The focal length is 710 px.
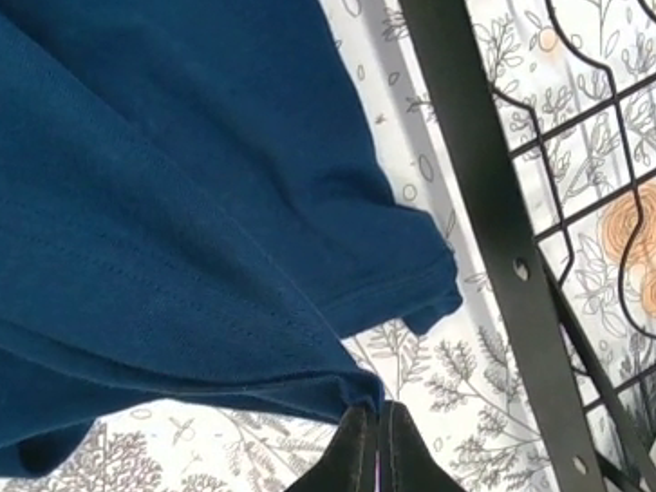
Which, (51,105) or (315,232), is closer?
(51,105)

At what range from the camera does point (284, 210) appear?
256 millimetres

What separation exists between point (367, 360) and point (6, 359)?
13.7 centimetres

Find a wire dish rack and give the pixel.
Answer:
(476, 156)

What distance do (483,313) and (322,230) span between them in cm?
9.2

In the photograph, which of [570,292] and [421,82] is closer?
[421,82]

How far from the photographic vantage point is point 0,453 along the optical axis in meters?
0.237

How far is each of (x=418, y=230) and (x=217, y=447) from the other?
11.9 cm

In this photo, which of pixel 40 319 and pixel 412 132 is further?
pixel 412 132

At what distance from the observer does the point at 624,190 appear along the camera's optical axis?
0.310m

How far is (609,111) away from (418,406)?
15.1cm

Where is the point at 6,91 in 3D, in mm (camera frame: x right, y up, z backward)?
(-90, 43, -211)

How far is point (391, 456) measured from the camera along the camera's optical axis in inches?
4.16

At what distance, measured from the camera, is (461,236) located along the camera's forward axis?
294mm

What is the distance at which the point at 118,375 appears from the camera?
0.652 feet

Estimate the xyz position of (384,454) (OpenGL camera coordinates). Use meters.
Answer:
(0.009, -0.033, -0.108)

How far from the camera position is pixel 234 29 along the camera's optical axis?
0.802 feet

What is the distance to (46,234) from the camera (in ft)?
0.678
